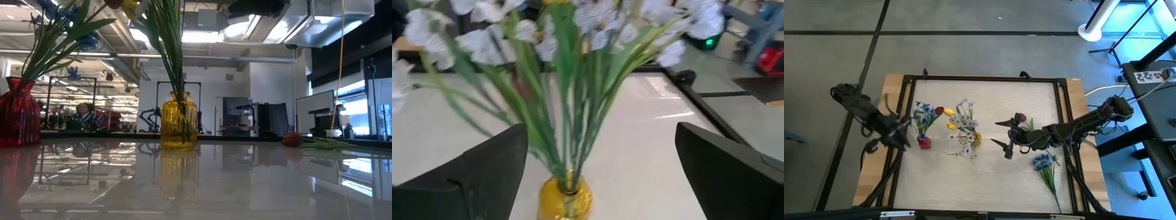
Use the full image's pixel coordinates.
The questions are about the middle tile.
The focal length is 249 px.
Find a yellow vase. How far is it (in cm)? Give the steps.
Location: (564, 207)
Endpoints: (538, 204), (591, 204)
Apparent size = 591 - 538 = 53 px
Physical size ≈ 6.0 cm
Distance = focal length * physical size / apparent size = 249 * 6.0 / 53 = 28.2 cm
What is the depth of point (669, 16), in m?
0.188
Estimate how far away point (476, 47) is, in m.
0.173
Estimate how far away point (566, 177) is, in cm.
25.2
